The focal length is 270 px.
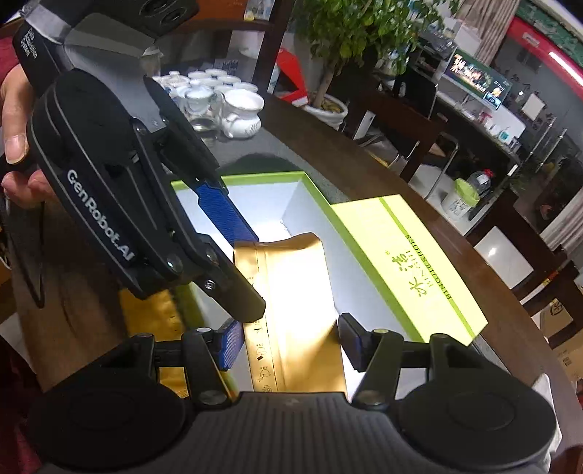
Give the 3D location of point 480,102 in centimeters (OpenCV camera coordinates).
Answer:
(175.0, -137.5, 173.7)

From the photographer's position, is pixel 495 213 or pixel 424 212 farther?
pixel 495 213

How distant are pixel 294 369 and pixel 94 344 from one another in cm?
22.4

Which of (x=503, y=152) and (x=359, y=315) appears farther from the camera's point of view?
(x=503, y=152)

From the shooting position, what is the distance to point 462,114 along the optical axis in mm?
1706

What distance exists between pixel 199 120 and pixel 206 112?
0.029m

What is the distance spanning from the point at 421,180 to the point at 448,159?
1.261 ft

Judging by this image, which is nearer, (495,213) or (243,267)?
(243,267)

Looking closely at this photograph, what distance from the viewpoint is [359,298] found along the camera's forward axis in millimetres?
290

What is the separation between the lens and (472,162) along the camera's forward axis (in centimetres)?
204.4

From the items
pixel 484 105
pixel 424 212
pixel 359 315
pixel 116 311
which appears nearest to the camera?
pixel 116 311

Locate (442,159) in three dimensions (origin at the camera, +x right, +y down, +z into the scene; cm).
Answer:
(105.8, -64.5, 159.4)

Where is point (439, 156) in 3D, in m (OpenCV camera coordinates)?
(1.027, -0.657, 1.570)

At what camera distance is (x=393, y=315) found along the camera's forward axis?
9.96 inches

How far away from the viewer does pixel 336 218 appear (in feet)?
0.972

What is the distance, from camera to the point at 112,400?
0.149 feet

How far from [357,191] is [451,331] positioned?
0.300 metres

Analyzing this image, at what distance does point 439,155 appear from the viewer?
156.4 centimetres

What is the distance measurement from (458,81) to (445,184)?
102.1 centimetres

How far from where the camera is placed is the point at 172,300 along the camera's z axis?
0.860 feet

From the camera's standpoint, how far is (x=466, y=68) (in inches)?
62.95

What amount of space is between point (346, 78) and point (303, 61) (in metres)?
0.290

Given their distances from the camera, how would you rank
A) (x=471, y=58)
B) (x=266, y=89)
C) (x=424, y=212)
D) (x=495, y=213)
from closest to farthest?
(x=424, y=212) → (x=495, y=213) → (x=266, y=89) → (x=471, y=58)
